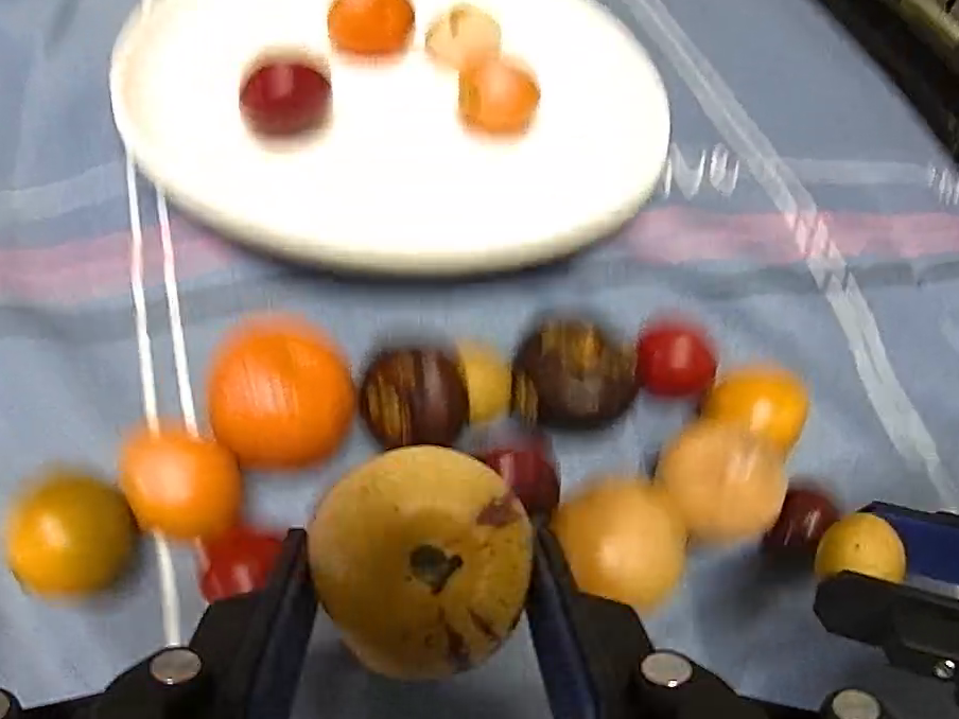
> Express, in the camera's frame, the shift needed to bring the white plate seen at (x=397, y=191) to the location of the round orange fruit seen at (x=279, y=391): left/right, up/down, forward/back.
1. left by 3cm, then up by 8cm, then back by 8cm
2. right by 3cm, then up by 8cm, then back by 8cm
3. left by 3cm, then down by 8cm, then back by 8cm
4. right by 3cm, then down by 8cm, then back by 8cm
3.
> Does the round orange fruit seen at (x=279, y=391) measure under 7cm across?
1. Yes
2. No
1.
